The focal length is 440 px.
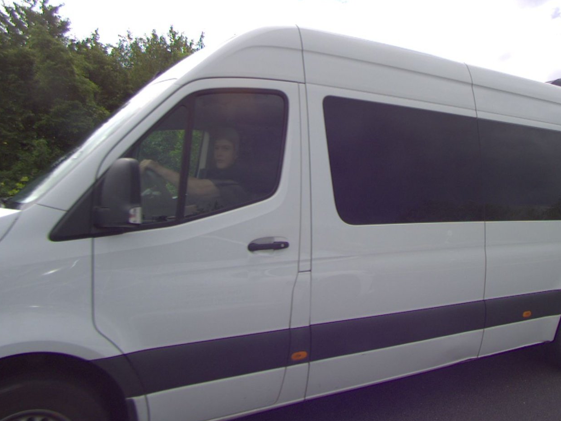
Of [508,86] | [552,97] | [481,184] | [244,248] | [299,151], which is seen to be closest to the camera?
[244,248]

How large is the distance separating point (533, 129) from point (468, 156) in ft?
3.16

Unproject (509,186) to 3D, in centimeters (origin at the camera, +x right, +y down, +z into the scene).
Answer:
(183, -18, 341)

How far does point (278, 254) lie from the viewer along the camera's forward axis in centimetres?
252

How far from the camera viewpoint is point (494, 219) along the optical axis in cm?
332

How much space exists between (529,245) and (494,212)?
472mm

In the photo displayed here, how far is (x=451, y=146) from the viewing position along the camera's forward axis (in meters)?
3.16

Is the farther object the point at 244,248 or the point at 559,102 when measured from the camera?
the point at 559,102

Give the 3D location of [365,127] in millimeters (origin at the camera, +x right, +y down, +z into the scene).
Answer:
(550, -511, 2809)

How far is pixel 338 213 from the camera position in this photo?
2.53 metres

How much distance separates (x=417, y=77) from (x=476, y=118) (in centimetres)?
57

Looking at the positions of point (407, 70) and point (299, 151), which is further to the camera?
point (407, 70)

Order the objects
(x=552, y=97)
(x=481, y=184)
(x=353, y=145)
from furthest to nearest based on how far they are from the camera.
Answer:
(x=552, y=97), (x=481, y=184), (x=353, y=145)

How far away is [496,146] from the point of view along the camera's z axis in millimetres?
3339

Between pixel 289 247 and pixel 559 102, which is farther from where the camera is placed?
pixel 559 102

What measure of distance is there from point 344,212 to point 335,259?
1.05 ft

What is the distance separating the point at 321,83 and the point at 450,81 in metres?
1.01

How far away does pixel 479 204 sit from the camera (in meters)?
3.10

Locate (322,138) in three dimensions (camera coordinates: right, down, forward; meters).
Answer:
(0.27, -0.43, 2.72)

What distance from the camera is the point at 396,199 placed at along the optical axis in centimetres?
289

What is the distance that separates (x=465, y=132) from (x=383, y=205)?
3.18 feet

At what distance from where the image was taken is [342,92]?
313cm

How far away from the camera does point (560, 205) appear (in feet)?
12.2
